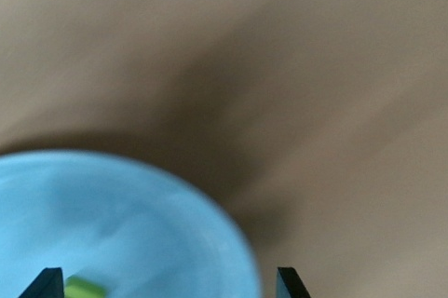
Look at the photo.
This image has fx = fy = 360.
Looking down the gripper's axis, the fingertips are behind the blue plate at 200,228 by 2.1 cm.
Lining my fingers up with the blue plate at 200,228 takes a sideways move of 1.4 cm right.
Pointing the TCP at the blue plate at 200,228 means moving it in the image up.
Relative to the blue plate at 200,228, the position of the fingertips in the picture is lower.
